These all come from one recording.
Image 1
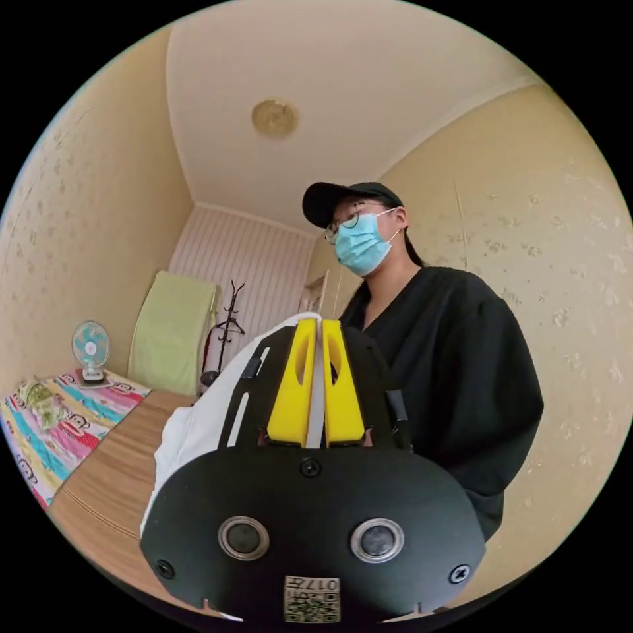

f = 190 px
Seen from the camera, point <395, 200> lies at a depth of 13in.
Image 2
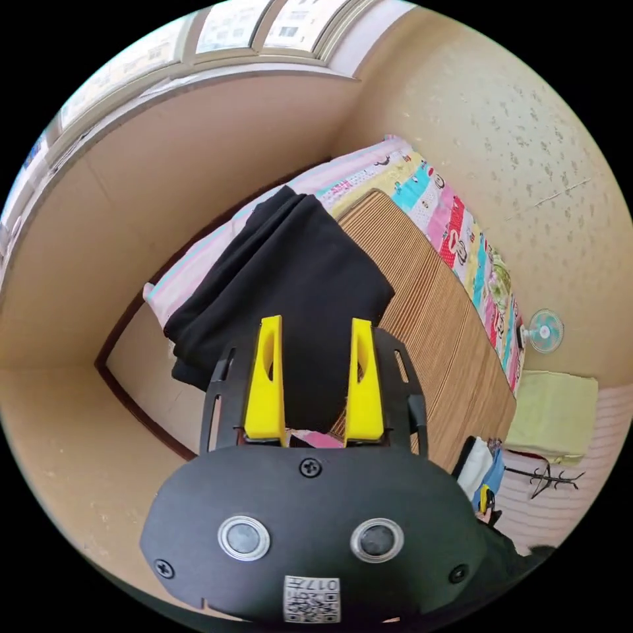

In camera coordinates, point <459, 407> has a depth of 24in.
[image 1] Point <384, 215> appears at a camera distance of 13in.
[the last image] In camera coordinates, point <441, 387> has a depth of 23in.
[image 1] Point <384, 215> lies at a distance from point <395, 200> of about 2in.
